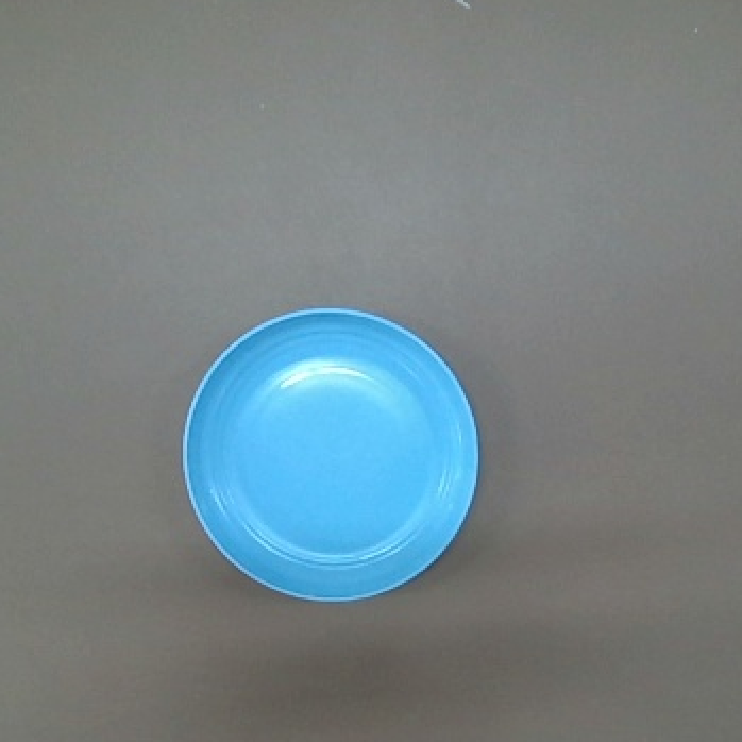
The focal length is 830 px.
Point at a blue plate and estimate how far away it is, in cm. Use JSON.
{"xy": [328, 428], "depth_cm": 56.7}
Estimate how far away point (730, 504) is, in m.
0.580
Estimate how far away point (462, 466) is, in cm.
55.8
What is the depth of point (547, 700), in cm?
60.4
